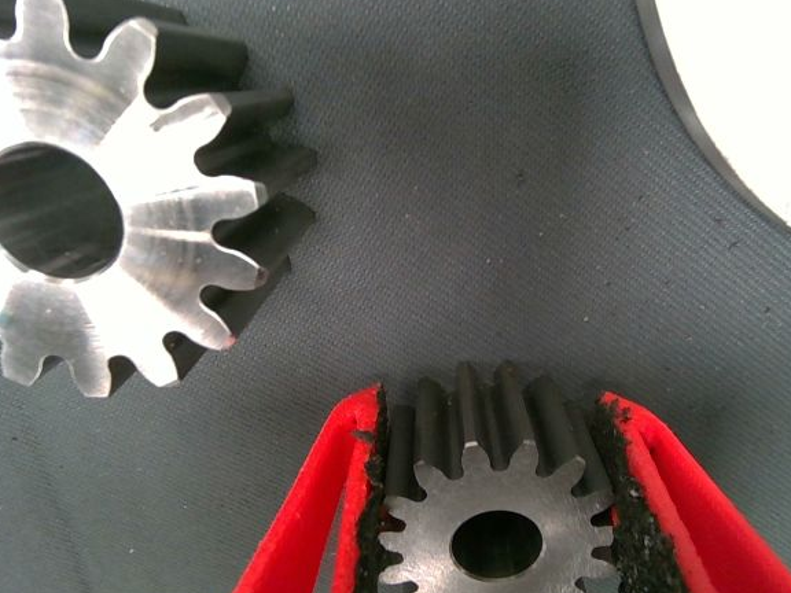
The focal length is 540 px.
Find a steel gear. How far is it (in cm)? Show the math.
Pixel: (501, 457)
Edges: (386, 485), (609, 485)
Span in pixels = 609 − 386 = 223 px
Real span ≈ 3.3 cm
Distance from the camera = focal length × real span ÷ span in pixels = 540 × 3.3 ÷ 223 = 8.0 cm
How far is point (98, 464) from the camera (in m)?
0.11
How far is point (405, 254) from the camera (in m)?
0.10
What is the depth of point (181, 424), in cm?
10.9
